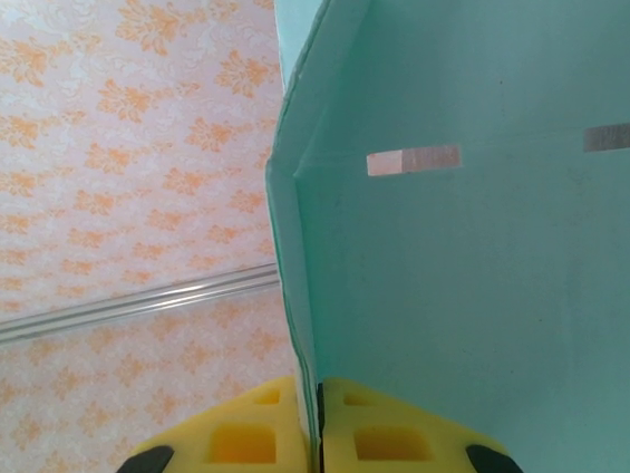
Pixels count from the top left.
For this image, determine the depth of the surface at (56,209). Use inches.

22.5 in.

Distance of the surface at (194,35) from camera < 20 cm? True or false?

False.

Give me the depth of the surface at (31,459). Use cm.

73.2 cm.

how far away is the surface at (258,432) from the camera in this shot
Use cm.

7.0 cm.

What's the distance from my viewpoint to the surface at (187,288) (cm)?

80.9 cm.

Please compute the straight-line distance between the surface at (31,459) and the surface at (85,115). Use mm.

620 mm.

